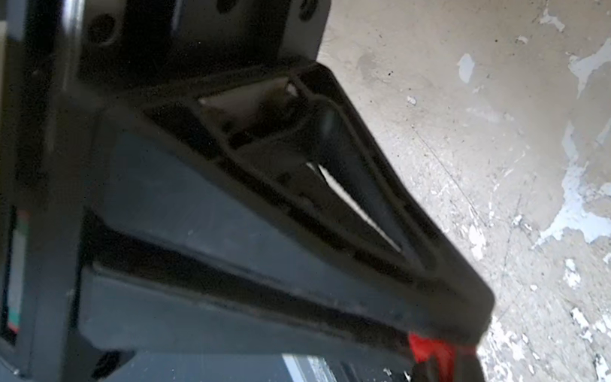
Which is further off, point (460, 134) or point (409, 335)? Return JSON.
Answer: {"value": "point (460, 134)"}
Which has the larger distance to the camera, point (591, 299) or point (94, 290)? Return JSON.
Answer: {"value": "point (591, 299)"}
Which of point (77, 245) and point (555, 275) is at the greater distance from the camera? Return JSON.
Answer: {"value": "point (555, 275)"}
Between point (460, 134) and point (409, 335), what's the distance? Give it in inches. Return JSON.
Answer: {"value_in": 8.7}
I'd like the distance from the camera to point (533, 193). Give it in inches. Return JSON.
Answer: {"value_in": 10.8}
